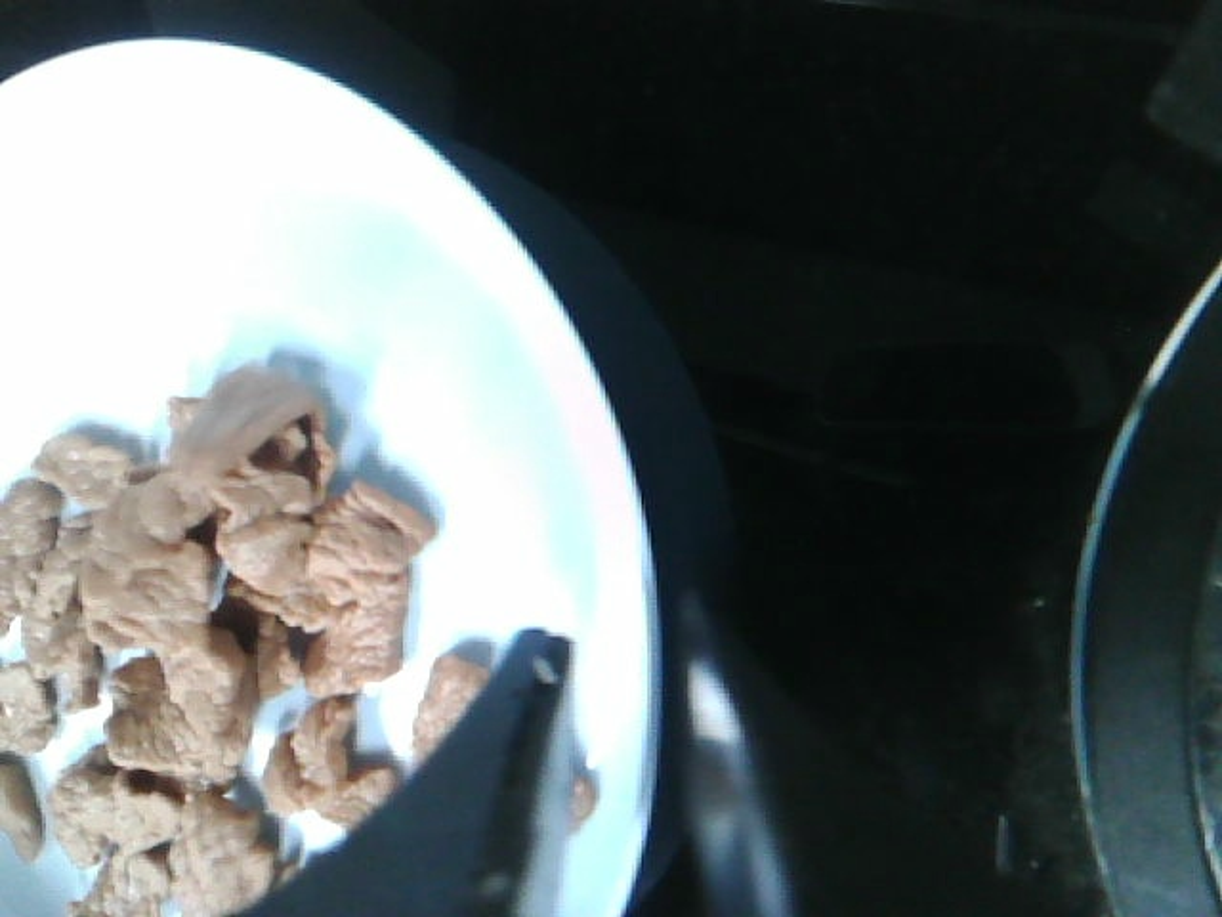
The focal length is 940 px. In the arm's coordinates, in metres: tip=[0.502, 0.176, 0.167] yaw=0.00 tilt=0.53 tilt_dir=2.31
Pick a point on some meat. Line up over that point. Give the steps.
Meat: pixel (218, 845)
Where the gripper would land: (629, 694)
Offset right in the picture ≈ -0.087 m
Offset up in the picture ≈ -0.038 m
Picture right, in the arm's axes = (cos(yaw), sin(yaw)) = (cos(0.00), sin(0.00)) = (1.000, 0.000)
Picture up, in the arm's axes = (-sin(yaw), cos(yaw)) = (0.000, 1.000)
Move = offset right × picture right + offset up × picture up = -0.087 × (1.000, 0.000) + (-0.038) × (0.000, 1.000) = (-0.087, -0.038) m
Target = tip + move = (0.502, 0.176) + (-0.087, -0.038) = (0.415, 0.138) m
Length of the move = √((-0.087)² + (-0.038)²) = 0.095 m
Lined up before the move (within 0.02 m)? 0.095 ≥ 0.02, so no
